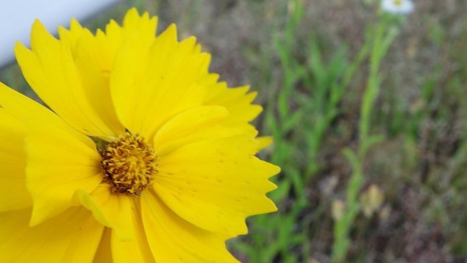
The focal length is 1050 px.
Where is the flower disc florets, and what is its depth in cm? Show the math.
Location: (128, 164)
Edges: (123, 134), (134, 195)
Size in the image = sqrt((134 - 123)**2 + (195 - 134)**2) = 62 px
Physical size ~ 1.1 cm
Distance = focal length * physical size / size in the image = 1050 * 1.1 / 62 = 18.6 cm
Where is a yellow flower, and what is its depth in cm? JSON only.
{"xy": [109, 177], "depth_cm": 18.4}
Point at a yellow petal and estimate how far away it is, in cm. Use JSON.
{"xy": [33, 257], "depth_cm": 17.2}
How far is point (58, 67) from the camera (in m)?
0.175
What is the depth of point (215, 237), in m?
0.183
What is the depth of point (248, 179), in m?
0.178
